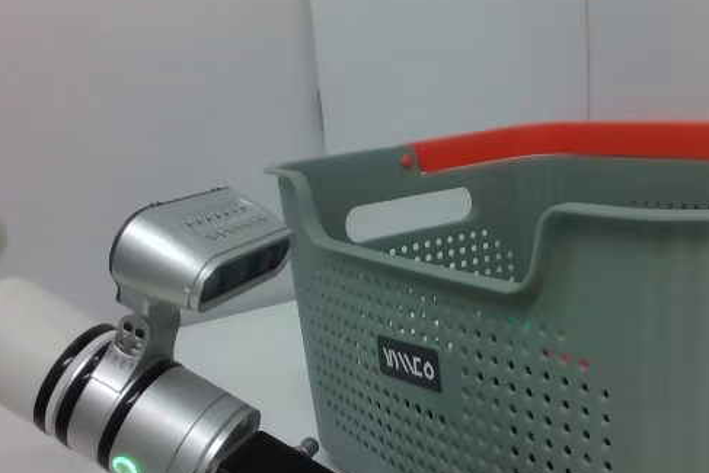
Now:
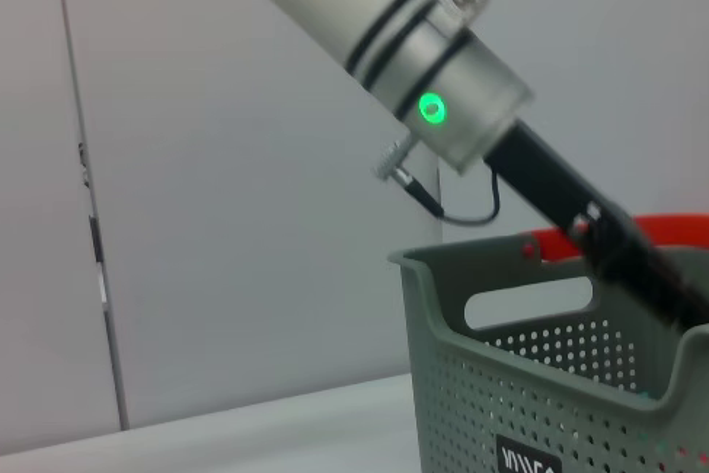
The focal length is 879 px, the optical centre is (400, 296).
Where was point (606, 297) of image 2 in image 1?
[484, 207]
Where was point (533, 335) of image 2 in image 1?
[415, 246]
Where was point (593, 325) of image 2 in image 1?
[472, 235]
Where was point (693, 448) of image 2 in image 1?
[555, 326]
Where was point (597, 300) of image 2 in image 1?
[476, 210]
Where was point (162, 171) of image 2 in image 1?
[24, 95]
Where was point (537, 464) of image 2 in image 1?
[416, 360]
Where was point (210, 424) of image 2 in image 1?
hidden
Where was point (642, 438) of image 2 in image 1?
[509, 322]
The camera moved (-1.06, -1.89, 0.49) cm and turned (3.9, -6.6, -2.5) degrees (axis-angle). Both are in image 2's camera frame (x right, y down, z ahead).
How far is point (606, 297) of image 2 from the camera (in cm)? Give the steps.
Match in image 1: (484, 207)
Lens distortion: small
With the camera's turn undone = (484, 207) rotated by (-3.9, 6.6, 2.5) degrees = (590, 272)
Shift in y = 272 − 297 = -25 px
Pixels from centre = 272 − 296 = -24 px
Depth = (focal length × move down − pixels from centre × move ahead) / shift = (879 × (-1.89) − (-24) × 0.49) / (-25) = (-1661.31 − (-11.76)) / (-25) = -1649.55 / (-25) = 66.0 cm
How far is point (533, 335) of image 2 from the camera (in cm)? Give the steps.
Match in image 1: (415, 246)
Lens distortion: small
With the camera's turn undone = (415, 246) rotated by (-3.9, 6.6, 2.5) degrees = (518, 309)
Shift in y = 309 − 335 = -26 px
Pixels from centre = 309 − 296 = 13 px
Depth = (focal length × move down − pixels from centre × move ahead) / shift = (879 × (-1.89) − 13 × 0.49) / (-26) = (-1661.31 − 6.37) / (-26) = -1667.68 / (-26) = 64.1 cm
